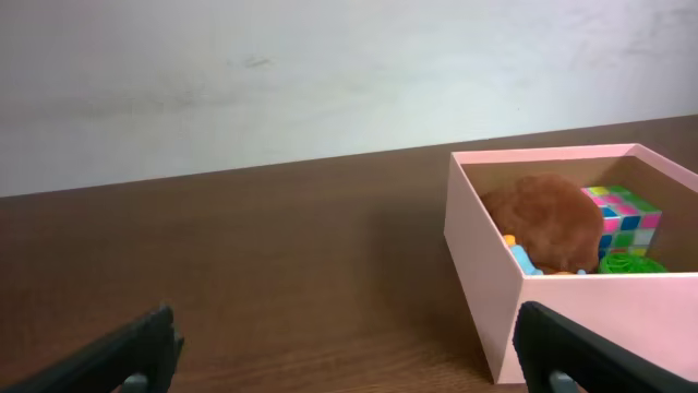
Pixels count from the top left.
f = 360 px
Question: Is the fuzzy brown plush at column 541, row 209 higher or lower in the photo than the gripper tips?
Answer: The fuzzy brown plush at column 541, row 209 is higher in the photo.

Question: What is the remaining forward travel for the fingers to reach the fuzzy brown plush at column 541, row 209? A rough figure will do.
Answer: The fuzzy brown plush at column 541, row 209 is 210 millimeters ahead.

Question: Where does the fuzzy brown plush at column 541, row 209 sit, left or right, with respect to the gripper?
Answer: Right!

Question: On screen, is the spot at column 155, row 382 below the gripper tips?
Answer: Yes.

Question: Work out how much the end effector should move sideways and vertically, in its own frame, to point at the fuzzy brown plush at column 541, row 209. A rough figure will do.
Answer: Go 172 millimeters to the right and 77 millimeters down.

